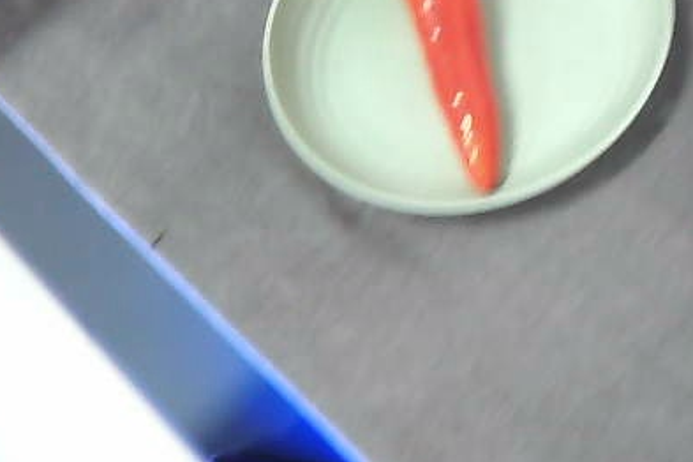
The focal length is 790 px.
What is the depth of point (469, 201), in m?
0.366
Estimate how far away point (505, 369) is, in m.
0.358
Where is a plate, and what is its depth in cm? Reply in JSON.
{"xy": [565, 43], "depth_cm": 39.8}
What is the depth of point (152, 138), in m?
0.429
